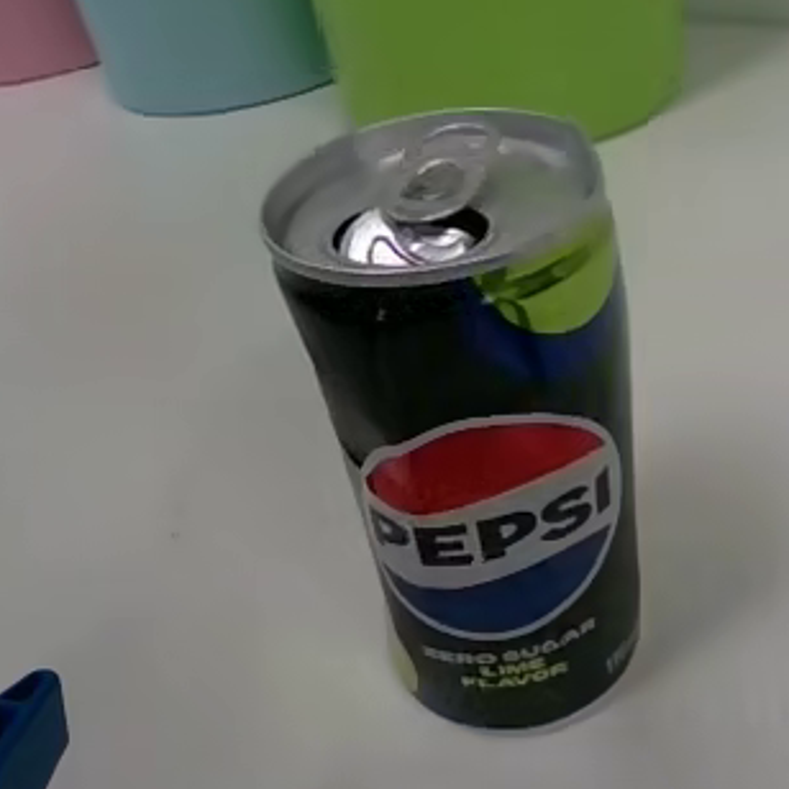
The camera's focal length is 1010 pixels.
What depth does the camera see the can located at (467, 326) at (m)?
0.133 m
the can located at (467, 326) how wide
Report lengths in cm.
4.5 cm
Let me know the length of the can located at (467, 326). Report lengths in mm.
109 mm
